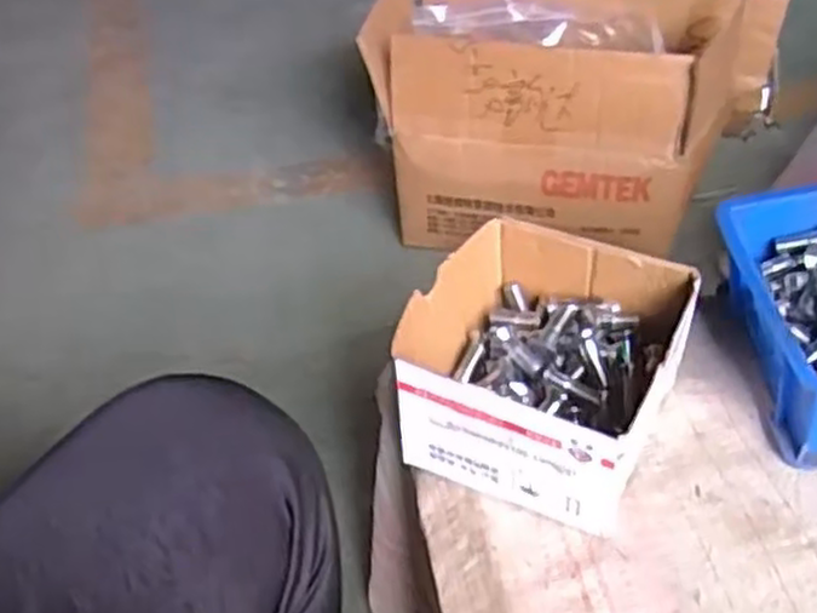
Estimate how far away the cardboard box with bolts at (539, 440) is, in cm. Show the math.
Edges: (580, 236), (481, 495)
Actual size ≈ 16.2 cm
Size in pixels = √((580 - 481)² + (495 - 236)²) = 277 px
Focal length ≈ 900 px
Depth = focal length × actual size / size in pixels = 900 × 16.2 / 277 = 52.6 cm
